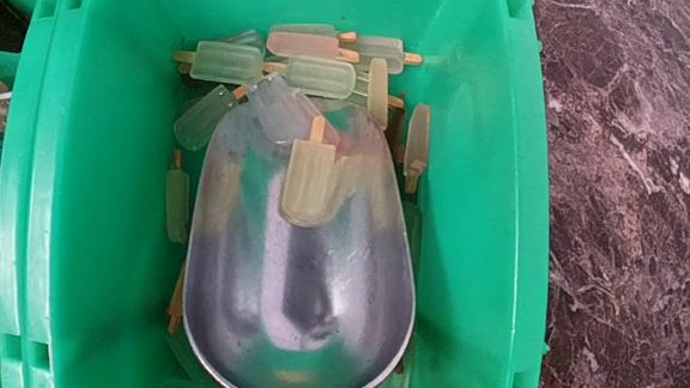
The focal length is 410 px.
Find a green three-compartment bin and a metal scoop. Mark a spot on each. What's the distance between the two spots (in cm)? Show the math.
Green three-compartment bin: pixel (86, 371), depth: about 9.5 cm
Metal scoop: pixel (300, 311), depth: about 10.2 cm
Offset in the image plane: about 6.0 cm
Depth offset = 10.2 - 9.5 = 0.7 cm
Total distance = sqrt(offset in the image plane^2 + depth offset^2) = sqrt(6.0^2 + 0.7^2) = 6.0 cm
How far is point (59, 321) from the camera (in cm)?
8.5
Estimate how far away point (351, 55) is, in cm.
14.8
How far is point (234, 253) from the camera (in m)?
0.106
